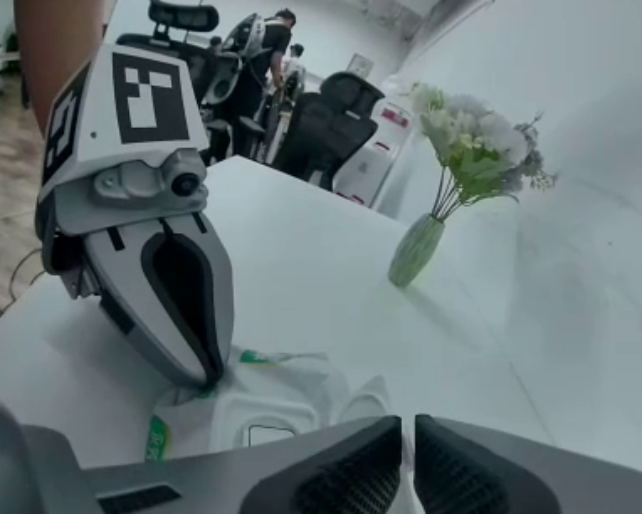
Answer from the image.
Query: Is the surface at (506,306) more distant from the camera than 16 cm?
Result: Yes
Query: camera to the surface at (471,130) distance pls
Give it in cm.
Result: 24.6 cm
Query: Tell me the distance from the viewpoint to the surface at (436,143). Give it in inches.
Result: 11.5 in
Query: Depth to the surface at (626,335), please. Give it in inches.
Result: 6.3 in
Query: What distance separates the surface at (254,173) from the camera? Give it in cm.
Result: 67.8 cm
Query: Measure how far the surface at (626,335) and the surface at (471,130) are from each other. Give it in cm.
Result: 33.4 cm
